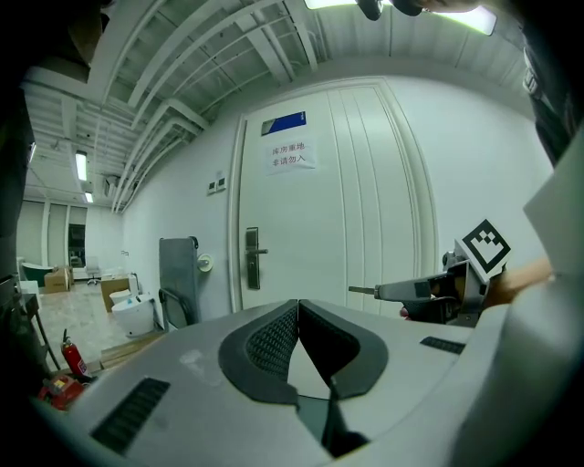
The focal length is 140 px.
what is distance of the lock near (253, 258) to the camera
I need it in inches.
27.8 inches
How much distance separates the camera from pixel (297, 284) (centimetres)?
63.4 centimetres
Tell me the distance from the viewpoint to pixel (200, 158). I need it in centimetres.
104.4 centimetres
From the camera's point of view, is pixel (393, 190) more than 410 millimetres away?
yes
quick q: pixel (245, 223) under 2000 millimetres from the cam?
yes
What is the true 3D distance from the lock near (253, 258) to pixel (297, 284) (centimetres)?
26.9 centimetres
